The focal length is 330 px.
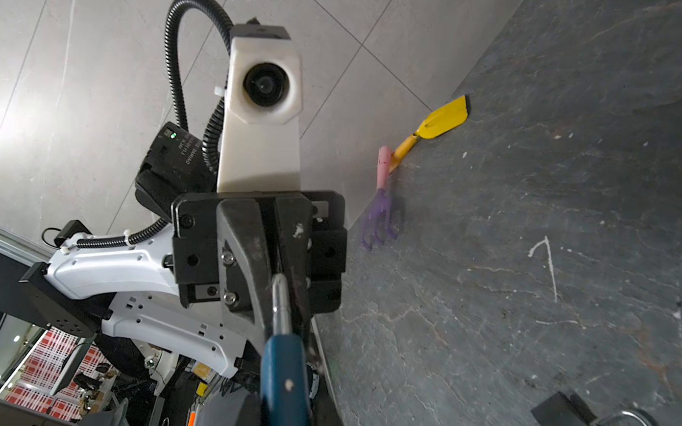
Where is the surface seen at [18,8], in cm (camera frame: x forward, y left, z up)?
(49.3, 55.9, 33.5)

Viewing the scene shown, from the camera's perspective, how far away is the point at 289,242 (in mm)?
149

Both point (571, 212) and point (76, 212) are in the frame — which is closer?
point (571, 212)

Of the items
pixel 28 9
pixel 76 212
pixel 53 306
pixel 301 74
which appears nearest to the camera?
pixel 301 74

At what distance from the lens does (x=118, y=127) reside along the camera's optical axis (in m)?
0.599

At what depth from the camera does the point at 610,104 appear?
410 millimetres

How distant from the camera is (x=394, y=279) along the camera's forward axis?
527mm

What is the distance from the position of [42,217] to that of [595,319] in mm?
903

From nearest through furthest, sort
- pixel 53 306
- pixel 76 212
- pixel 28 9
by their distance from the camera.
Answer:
pixel 53 306
pixel 28 9
pixel 76 212

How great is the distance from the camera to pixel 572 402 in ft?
0.963

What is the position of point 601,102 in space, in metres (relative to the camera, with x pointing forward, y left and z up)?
(0.419, -0.279, 0.113)

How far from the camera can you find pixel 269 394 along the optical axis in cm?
8.1

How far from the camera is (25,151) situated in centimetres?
56.3

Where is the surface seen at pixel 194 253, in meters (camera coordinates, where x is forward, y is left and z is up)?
(0.170, 0.082, -0.021)

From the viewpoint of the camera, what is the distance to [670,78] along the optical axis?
0.377 m

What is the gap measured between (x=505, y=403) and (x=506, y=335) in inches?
2.38

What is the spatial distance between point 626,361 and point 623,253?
86 millimetres

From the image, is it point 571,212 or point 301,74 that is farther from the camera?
point 571,212

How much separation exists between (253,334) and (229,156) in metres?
0.090

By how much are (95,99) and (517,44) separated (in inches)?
29.51

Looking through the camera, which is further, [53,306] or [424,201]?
[424,201]

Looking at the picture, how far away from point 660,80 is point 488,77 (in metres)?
0.251

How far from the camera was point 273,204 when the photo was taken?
0.551 feet
